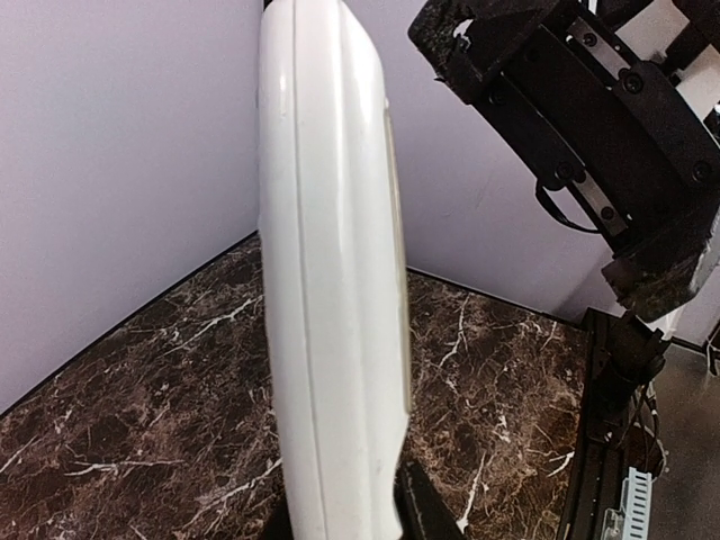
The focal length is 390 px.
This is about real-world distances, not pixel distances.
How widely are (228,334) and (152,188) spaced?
0.952 ft

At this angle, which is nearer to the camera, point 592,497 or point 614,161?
point 614,161

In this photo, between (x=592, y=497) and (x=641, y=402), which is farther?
(x=641, y=402)

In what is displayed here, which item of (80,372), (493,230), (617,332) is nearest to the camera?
(617,332)

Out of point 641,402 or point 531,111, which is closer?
point 531,111

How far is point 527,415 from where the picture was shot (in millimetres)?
462

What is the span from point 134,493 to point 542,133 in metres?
0.50

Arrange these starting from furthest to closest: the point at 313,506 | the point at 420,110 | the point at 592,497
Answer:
the point at 420,110 → the point at 592,497 → the point at 313,506

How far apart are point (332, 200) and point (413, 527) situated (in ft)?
0.20

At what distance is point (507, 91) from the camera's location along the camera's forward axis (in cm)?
13.5

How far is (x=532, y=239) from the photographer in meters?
0.66

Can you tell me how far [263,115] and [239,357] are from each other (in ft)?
1.75

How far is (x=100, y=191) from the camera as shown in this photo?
20.24 inches

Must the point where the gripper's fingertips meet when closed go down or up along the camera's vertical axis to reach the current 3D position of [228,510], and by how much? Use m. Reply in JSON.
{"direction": "down", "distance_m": 0.206}

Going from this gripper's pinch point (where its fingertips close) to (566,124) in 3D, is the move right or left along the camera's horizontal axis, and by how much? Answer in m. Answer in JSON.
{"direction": "right", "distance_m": 0.081}

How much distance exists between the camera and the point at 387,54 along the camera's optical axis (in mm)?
624

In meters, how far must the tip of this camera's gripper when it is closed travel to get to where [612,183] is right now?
0.13

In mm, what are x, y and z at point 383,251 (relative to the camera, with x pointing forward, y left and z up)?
(59, -5, 3)

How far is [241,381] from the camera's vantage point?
50.6cm

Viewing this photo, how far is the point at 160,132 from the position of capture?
579 mm

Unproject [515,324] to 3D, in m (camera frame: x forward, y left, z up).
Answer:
(0.617, -0.283, -0.090)

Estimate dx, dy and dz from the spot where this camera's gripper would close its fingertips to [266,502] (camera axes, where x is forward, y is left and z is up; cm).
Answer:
(27.2, 9.5, -19.9)

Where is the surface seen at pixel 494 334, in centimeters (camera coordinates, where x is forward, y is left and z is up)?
(59.7, -23.5, -10.3)

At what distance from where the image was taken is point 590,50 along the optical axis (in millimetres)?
109

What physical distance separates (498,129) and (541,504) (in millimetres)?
421

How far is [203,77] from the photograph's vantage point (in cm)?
61.2

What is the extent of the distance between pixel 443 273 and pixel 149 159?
0.62m
